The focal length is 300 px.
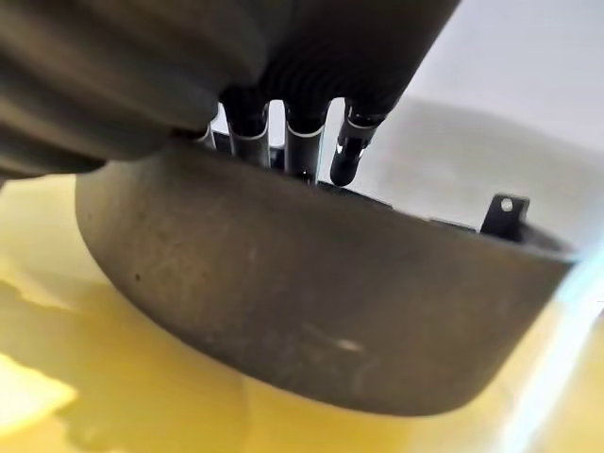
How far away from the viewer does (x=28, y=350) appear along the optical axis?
114mm

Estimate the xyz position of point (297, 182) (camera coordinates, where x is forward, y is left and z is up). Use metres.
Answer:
(0.075, -0.003, 0.015)

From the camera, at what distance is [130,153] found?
0.069m

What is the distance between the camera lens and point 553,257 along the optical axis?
80 mm

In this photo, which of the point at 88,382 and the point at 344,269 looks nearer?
the point at 344,269

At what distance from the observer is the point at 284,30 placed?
0.062 m

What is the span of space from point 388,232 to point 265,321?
4.3 cm

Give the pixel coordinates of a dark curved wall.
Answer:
(321, 310)

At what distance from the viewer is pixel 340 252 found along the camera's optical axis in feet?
0.260

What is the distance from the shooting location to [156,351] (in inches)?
5.19

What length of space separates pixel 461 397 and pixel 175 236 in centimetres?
10.5

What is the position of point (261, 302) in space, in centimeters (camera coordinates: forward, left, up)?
(8.7, 0.8, -1.8)

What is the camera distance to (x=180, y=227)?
8.9cm

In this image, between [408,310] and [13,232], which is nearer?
[408,310]

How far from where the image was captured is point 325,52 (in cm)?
7.0

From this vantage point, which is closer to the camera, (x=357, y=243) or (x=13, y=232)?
(x=357, y=243)

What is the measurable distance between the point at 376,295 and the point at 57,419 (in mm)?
114

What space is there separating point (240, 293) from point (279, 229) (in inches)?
0.91
